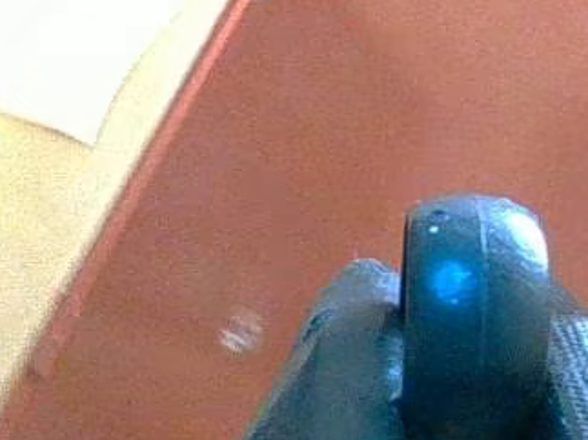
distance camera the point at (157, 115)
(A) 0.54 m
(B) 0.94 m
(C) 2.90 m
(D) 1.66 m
B
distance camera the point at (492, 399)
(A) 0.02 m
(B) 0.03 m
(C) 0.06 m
C
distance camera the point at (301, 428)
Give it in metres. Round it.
0.06 m.
